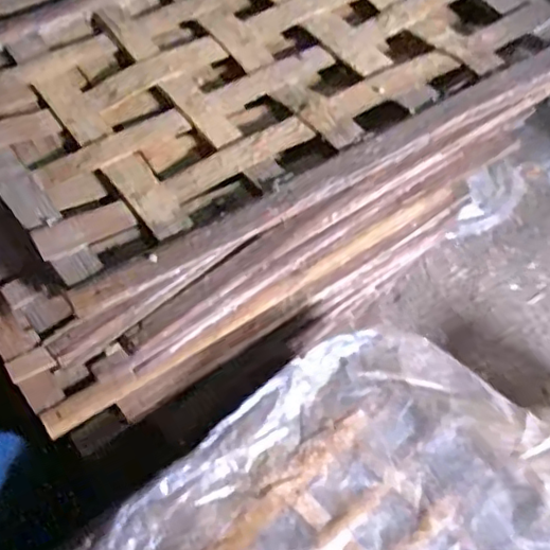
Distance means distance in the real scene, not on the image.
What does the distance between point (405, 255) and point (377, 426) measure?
32.1 cm

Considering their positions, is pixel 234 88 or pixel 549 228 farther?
pixel 549 228

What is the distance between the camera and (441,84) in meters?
0.647

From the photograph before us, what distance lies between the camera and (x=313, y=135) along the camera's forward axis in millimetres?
602

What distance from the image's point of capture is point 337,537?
610mm

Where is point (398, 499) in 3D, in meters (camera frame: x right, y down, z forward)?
(0.119, 0.219, 0.640)

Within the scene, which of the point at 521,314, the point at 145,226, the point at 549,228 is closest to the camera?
the point at 145,226

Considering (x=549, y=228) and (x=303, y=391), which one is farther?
(x=549, y=228)

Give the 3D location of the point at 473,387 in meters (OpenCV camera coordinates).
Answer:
(0.212, 0.124, 0.736)

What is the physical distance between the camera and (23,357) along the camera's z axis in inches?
26.16

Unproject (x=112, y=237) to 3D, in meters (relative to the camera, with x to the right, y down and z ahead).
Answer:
(-0.130, -0.029, 0.522)

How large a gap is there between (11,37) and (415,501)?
1.934ft

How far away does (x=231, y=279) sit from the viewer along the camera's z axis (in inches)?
23.20

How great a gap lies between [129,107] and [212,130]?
0.081m

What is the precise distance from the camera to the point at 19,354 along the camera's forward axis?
66.4cm

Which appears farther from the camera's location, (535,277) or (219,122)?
(535,277)

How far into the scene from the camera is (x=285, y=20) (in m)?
0.693

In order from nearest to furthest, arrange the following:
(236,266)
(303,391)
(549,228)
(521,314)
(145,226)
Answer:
(145,226) < (236,266) < (303,391) < (521,314) < (549,228)

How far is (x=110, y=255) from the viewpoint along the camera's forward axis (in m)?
0.515

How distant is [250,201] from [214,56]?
7.23 inches

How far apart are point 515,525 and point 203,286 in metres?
0.370

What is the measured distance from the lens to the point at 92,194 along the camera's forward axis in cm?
54.3

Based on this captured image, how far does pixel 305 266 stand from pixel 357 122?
0.578 feet
